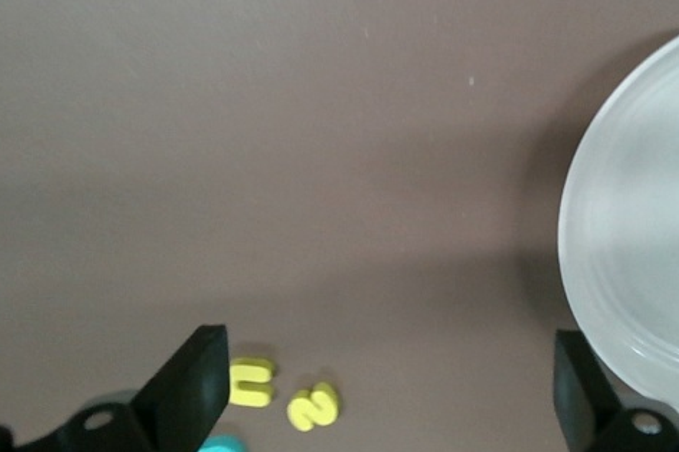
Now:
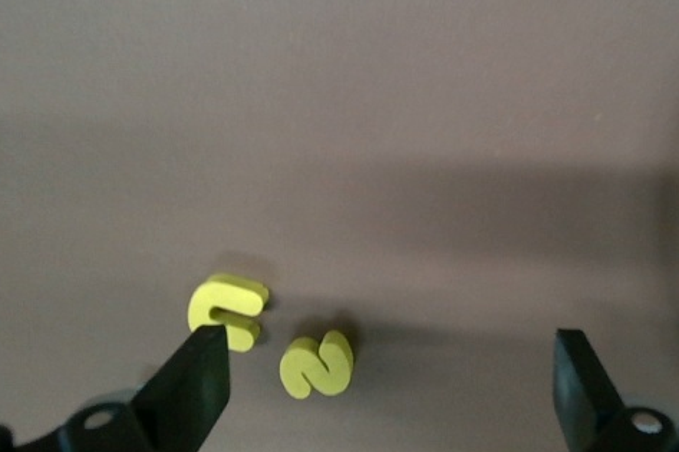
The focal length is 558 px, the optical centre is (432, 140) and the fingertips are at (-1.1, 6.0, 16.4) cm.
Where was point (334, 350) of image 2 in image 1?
[321, 395]
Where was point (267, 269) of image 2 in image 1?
[269, 348]
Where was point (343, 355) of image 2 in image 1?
[329, 397]
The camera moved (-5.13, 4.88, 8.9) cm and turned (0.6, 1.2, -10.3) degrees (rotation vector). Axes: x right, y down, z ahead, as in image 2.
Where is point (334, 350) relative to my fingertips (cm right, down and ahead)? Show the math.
Same point in image 1: (321, 395)
Lens distortion: small
With the camera's turn undone = (321, 395) rotated by (-0.6, -1.2, 10.3) degrees = (263, 378)
Parallax in x = 263 - 334 = -71 px
Pixels from centre = 263 - 432 = -169 px
Depth = (focal length * move right - pixels from centre * move ahead) / parallax = (558 * (-5.13) - (-169) * 8.9) / (-71) = (-2862.54 - (-1504.1)) / (-71) = -1358.44 / (-71) = 19.1 cm
Right of the camera = (x - centre x) * depth / focal length = (334 - 432) * 19.1 / 558 = -3.4 cm
Down from the camera = (y - centre y) * depth / focal length = (350 - 140) * 19.1 / 558 = 7.2 cm
Offset = (right, down, depth) - fingertips = (-3.4, 7.2, 19.1) - (-1.1, 6.0, 16.4) = (-2.3, 1.2, 2.7) cm
Between the fingers? no
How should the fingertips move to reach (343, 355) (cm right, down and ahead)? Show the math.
Same point in image 1: (329, 397)
Lens distortion: small
With the camera's turn undone = (329, 397) rotated by (-0.6, -1.2, 10.3) degrees = (271, 382)
Parallax in x = 271 - 343 = -72 px
Pixels from centre = 271 - 432 = -161 px
Depth = (focal length * move right - pixels from centre * move ahead) / parallax = (558 * (-5.13) - (-161) * 8.9) / (-72) = (-2862.54 - (-1432.9)) / (-72) = -1429.64 / (-72) = 19.9 cm
Right of the camera = (x - centre x) * depth / focal length = (343 - 432) * 19.9 / 558 = -3.2 cm
Down from the camera = (y - centre y) * depth / focal length = (355 - 140) * 19.9 / 558 = 7.7 cm
Offset = (right, down, depth) - fingertips = (-3.2, 7.7, 19.9) - (-1.1, 6.0, 16.4) = (-2.1, 1.7, 3.5) cm
Between the fingers? no
